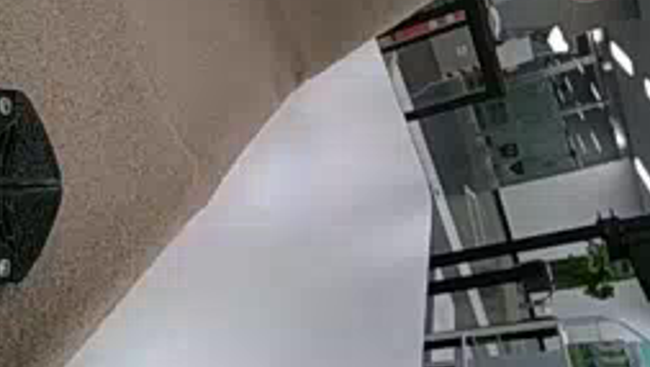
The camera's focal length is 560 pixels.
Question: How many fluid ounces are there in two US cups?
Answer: Two US cups hold 16 US fluid ounces.

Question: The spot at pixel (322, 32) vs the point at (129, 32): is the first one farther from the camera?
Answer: yes

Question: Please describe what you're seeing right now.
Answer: I see a tilted view of a speckled brown surface beside a smooth white one, with a black part at the left edge and an indoor space with ceiling lights, dark frames and some greenery in the background.

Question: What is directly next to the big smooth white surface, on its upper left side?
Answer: A speckled brown surface

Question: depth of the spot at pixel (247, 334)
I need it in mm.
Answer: 312 mm

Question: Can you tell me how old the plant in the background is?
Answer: No, I can't tell the plant's age from this picture.

